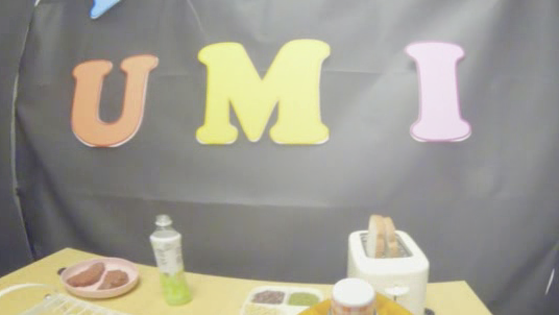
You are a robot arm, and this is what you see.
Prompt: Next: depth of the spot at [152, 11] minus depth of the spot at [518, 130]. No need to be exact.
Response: 0.14 meters

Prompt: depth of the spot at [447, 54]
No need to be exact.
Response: 0.77 meters

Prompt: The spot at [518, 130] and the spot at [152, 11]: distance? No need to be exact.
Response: 1.13 meters

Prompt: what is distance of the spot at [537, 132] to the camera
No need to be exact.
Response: 0.71 meters

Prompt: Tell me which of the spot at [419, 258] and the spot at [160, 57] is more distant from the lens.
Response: the spot at [160, 57]

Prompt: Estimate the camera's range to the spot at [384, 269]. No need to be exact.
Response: 0.48 meters

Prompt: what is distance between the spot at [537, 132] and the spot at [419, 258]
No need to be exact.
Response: 0.58 meters

